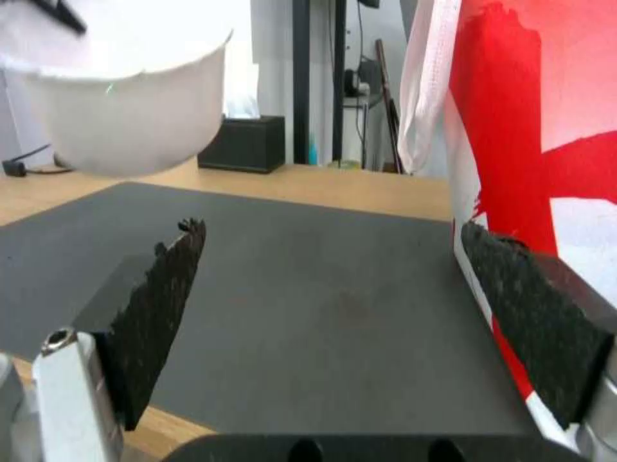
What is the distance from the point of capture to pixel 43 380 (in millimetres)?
62

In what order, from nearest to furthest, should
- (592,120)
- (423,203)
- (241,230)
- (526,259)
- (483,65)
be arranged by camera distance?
(526,259)
(592,120)
(483,65)
(241,230)
(423,203)

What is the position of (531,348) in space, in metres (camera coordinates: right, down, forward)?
(0.064, 0.026, 0.091)

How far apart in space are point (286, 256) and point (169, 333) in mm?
327

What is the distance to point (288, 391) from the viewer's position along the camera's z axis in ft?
0.813

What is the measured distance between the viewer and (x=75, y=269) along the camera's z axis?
395 mm

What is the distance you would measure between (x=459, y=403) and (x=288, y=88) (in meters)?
0.989

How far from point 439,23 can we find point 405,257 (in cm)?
24.6

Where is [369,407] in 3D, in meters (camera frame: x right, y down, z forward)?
(0.044, 0.101, 0.235)

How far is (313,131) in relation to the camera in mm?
1287

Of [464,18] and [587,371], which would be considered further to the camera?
[464,18]

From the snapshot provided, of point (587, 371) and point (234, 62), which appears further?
point (234, 62)

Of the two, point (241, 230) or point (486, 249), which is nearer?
point (486, 249)

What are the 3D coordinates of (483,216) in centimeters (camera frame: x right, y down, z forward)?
(13.1, -0.8, 23.8)

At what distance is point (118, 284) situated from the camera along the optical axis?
85mm

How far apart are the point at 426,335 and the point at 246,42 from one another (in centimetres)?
74.9

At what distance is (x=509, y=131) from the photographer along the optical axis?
205 mm

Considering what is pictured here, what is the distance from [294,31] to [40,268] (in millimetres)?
762

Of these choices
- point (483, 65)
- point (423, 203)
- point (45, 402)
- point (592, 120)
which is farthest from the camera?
point (423, 203)

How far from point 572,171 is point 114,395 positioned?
226 millimetres

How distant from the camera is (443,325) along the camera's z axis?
310 mm

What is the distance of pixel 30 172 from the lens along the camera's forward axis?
76.5 cm

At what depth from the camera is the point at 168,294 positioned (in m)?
0.098
